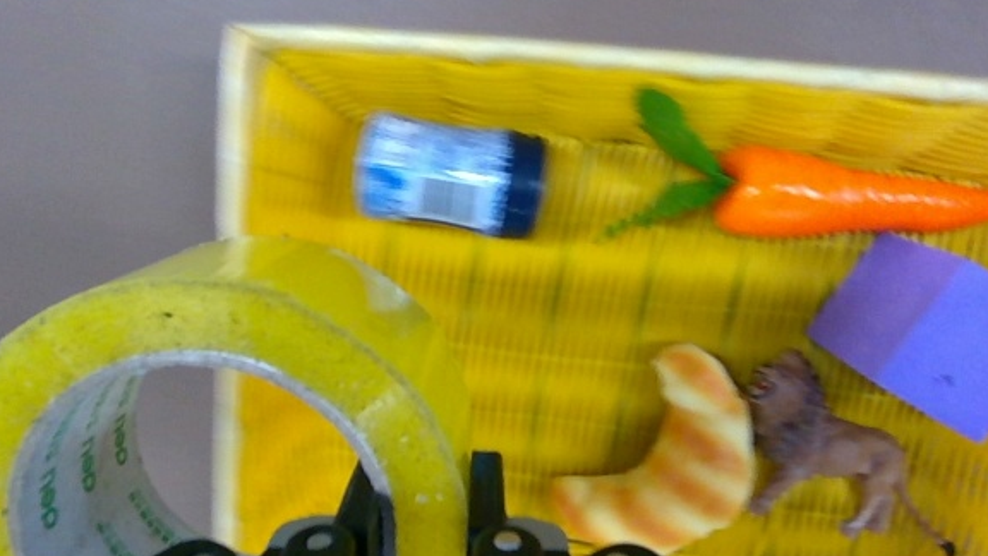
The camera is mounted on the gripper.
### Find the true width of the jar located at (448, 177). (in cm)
The jar located at (448, 177): about 4 cm.

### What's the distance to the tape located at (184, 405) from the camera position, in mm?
Around 366 mm.

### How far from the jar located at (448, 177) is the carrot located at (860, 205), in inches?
7 in

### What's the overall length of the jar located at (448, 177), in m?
0.08 m, roughly.

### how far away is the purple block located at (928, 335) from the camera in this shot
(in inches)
The purple block located at (928, 335) sits about 11 in away.

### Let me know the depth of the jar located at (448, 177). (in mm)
The camera is 282 mm from the jar located at (448, 177).

